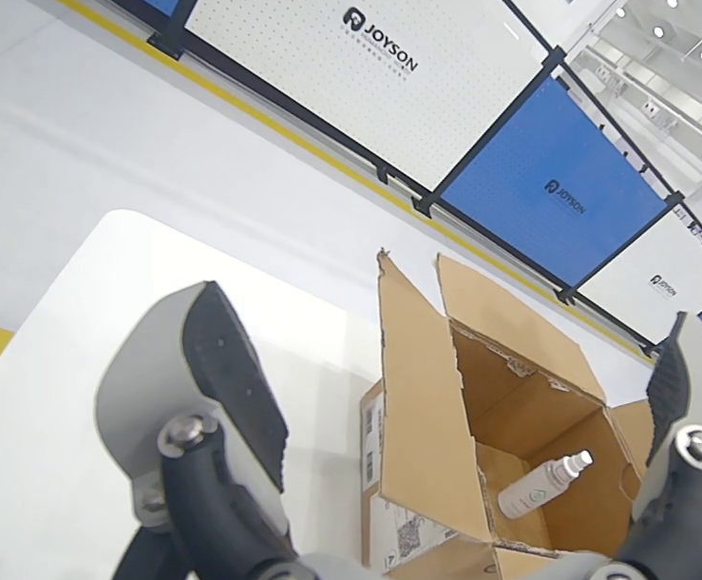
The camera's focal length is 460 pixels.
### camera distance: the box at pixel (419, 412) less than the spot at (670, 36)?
yes

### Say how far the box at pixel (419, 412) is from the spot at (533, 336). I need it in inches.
12.2 in

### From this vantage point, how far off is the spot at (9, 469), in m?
0.339 m

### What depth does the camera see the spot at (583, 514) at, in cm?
51.1 cm

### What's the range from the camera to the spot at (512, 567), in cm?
29.9 cm

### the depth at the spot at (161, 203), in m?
1.526 m

